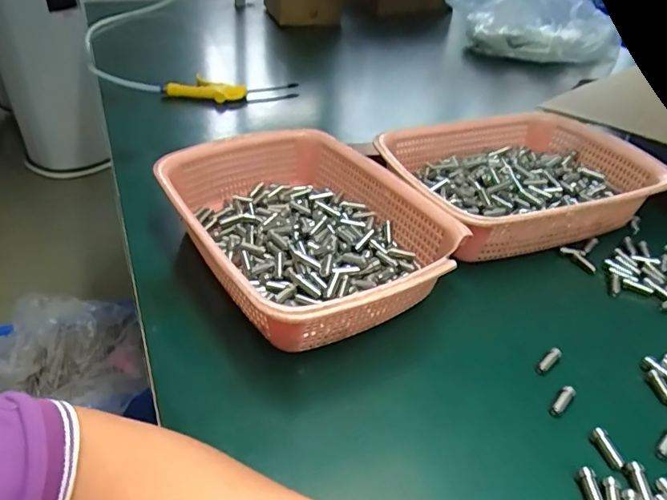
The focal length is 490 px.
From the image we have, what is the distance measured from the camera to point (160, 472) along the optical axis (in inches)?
9.93

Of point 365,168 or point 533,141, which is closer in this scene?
point 365,168

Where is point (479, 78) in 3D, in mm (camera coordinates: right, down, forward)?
(359, -426, 1239)

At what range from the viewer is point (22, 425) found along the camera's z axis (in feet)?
0.785

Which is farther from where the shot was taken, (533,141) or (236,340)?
(533,141)

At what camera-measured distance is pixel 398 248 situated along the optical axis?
49.6cm

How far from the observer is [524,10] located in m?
1.188

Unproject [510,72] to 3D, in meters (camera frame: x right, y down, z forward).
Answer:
(0.431, -0.436, 1.228)

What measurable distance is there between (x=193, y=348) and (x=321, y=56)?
118.4cm

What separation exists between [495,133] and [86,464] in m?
0.614

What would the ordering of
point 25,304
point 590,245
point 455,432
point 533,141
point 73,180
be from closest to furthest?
point 455,432 → point 590,245 → point 533,141 → point 25,304 → point 73,180

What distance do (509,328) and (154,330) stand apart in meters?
0.312

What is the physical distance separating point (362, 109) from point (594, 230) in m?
0.813

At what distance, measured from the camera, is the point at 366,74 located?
1.214m

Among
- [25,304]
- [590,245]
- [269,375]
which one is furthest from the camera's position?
[25,304]

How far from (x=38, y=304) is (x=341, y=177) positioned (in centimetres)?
89.7

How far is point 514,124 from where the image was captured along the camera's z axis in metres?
0.679

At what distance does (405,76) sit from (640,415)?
1.031 m

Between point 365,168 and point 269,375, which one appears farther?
point 365,168

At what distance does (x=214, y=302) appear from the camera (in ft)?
1.445

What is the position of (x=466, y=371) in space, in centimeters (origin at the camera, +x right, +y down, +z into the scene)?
(10.5, 9.7, 39.7)

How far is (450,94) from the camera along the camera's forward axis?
50.55 inches

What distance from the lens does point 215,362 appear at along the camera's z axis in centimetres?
40.3
